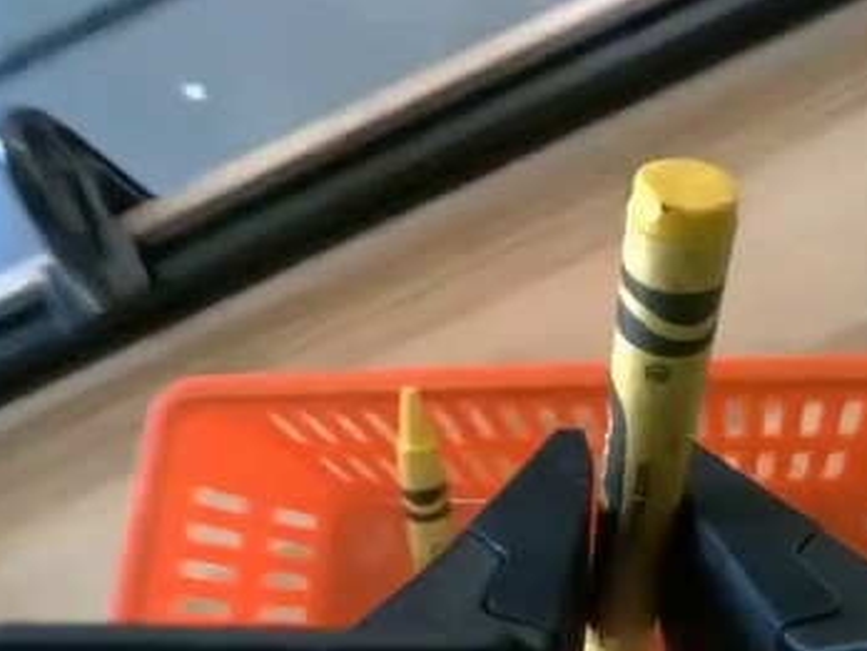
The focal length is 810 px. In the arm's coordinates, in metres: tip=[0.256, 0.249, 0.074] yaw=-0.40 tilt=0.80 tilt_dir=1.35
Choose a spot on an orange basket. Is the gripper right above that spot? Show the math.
Orange basket: pixel (250, 497)
Going straight down, the gripper lands at: (625, 472)
Offset right in the image ~ -0.085 m
Offset up in the image ~ 0.011 m, ignoring height (the point only appears below the landing spot because of the viewpoint)
Image right, in the arm's axes = (cos(yaw), sin(yaw)) = (cos(-0.40), sin(-0.40)) = (0.921, -0.389)
Image up, in the arm's axes = (-sin(yaw), cos(yaw)) = (0.389, 0.921)
Move = offset right * image right + offset up * image up = -0.085 * (0.921, -0.389) + 0.011 * (0.389, 0.921) = (-0.074, 0.043) m
Target = tip + move = (0.256, 0.249) + (-0.074, 0.043) = (0.182, 0.292) m
Distance to move = sqrt((-0.074)**2 + 0.043**2) = 0.086 m
Lined up (within 0.02 m)? 0.086 >= 0.02, so no
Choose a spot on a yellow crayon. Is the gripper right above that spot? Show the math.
Yellow crayon: pixel (661, 303)
Going straight down, the gripper lands at: (625, 472)
Offset right in the image ~ 0.007 m
Offset up in the image ~ 0.001 m
Image right, in the arm's axes = (cos(yaw), sin(yaw)) = (cos(-0.40), sin(-0.40)) = (0.921, -0.389)
Image up, in the arm's axes = (-sin(yaw), cos(yaw)) = (0.389, 0.921)
Move = offset right * image right + offset up * image up = 0.007 * (0.921, -0.389) + 0.001 * (0.389, 0.921) = (0.007, -0.002) m
Target = tip + move = (0.256, 0.249) + (0.007, -0.002) = (0.263, 0.247) m
Distance to move = sqrt(0.007**2 + (-0.002)**2) = 0.007 m
Lined up (within 0.02 m)? 0.007 < 0.02, so yes
